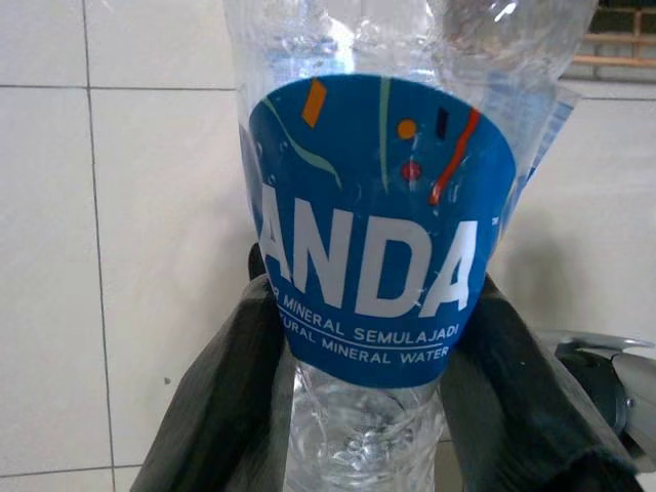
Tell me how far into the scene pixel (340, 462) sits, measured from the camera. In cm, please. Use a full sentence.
The z-distance from the camera to pixel (340, 462) is 9.8 cm.
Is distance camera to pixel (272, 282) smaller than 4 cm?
nope
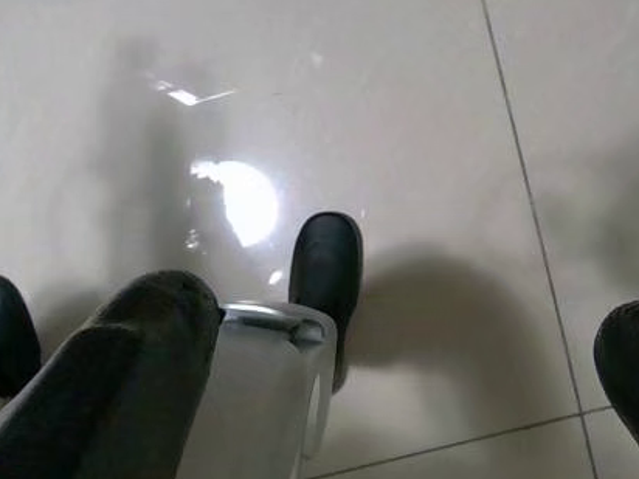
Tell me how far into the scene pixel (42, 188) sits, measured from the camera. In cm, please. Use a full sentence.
The z-distance from the camera to pixel (42, 188) is 66.2 cm.
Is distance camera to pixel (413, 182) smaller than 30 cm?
nope
